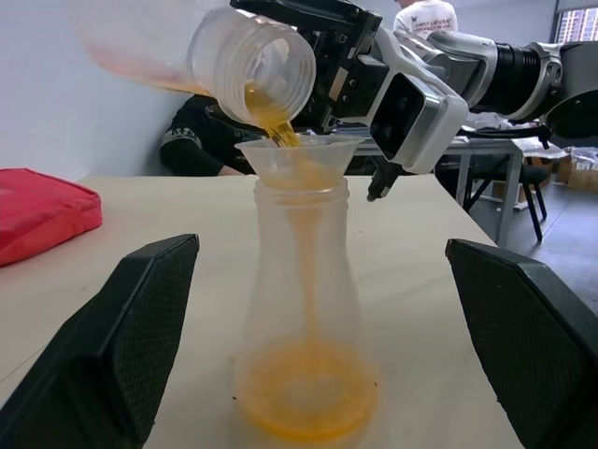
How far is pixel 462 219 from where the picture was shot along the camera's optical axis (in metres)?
0.546

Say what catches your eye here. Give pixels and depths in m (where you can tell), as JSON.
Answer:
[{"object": "clear funnel", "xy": [299, 159]}, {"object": "orange liquid", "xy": [271, 112], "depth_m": 0.170}]

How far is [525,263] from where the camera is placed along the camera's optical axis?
0.244ft

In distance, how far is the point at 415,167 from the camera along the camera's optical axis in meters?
0.191

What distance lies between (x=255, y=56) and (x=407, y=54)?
0.087 metres

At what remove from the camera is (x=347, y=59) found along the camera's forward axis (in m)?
0.182

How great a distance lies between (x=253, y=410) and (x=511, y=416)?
0.176 metres

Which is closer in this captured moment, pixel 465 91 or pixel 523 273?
pixel 523 273

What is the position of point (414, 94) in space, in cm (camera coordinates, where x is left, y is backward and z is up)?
(-5.7, -18.0, 6.4)

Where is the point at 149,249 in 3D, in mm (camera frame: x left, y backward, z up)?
(33, -83, -6)

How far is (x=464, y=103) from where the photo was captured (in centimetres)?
17.5

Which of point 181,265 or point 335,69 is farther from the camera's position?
point 335,69

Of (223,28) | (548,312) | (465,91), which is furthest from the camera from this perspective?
(465,91)

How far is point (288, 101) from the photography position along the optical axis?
171mm

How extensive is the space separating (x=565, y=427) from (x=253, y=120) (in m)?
0.151

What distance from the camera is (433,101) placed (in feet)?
0.561

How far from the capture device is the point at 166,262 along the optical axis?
0.077 metres

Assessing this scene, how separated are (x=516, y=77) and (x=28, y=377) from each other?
0.333 meters
